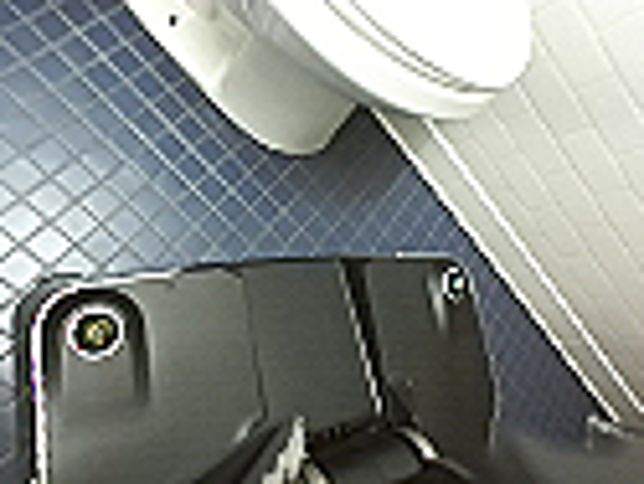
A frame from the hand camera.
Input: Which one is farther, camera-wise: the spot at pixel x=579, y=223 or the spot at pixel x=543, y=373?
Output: spot at pixel x=543, y=373
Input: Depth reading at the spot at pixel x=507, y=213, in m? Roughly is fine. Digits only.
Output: 1.12
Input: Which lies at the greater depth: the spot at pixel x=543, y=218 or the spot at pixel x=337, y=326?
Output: spot at pixel x=543, y=218
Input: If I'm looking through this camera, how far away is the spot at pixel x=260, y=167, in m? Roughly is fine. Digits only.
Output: 0.95
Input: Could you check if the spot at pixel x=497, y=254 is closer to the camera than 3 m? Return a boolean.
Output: true
